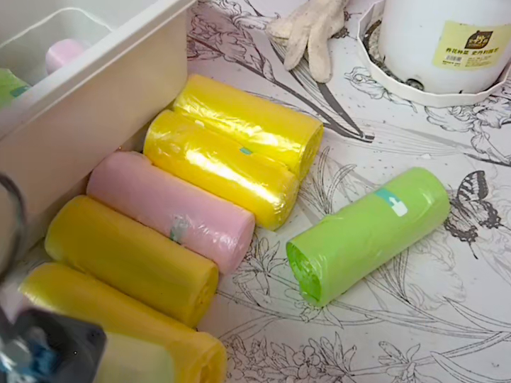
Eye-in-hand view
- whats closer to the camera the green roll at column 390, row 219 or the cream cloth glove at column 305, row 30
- The green roll.
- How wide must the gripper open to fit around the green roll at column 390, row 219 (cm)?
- 4.8cm.
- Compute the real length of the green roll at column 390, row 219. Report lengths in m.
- 0.133m.
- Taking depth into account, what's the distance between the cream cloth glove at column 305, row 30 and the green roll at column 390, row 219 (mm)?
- 243mm.
